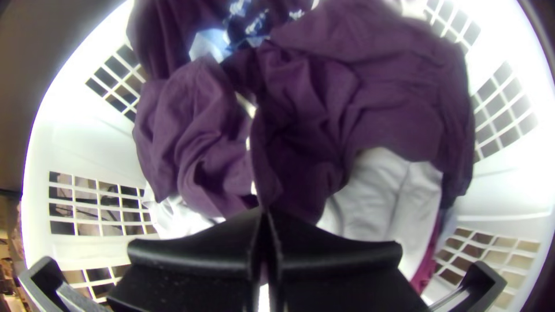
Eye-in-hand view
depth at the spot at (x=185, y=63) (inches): 7.5
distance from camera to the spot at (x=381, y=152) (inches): 7.0
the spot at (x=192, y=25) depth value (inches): 6.3
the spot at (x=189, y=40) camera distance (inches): 6.8
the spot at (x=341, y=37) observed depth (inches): 6.3
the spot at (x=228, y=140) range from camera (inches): 6.9
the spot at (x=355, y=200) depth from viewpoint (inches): 7.0
